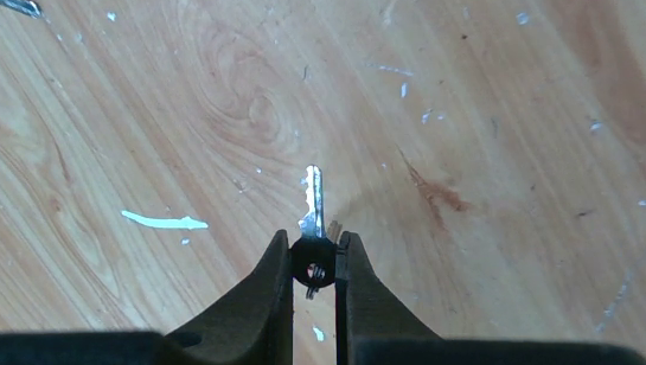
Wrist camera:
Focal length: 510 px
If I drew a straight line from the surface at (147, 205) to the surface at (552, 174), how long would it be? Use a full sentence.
The distance separating the surface at (147, 205) and the surface at (552, 174) is roughly 14.2cm.

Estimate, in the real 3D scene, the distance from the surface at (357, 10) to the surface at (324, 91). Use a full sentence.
The distance separating the surface at (357, 10) and the surface at (324, 91) is roughly 2.7cm.

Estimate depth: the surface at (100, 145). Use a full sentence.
The estimated depth of the surface at (100, 145) from the camera is 18.7cm.

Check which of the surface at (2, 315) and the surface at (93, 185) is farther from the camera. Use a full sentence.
Of the surface at (2, 315) and the surface at (93, 185), the more remote from the camera is the surface at (2, 315).

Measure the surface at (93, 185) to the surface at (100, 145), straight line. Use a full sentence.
The real-world distance between the surface at (93, 185) and the surface at (100, 145) is approximately 1.7cm.

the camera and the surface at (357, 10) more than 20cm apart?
nope

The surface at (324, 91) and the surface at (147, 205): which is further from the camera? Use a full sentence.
Comparing how far the surface at (324, 91) and the surface at (147, 205) are from the camera, the farther is the surface at (147, 205).

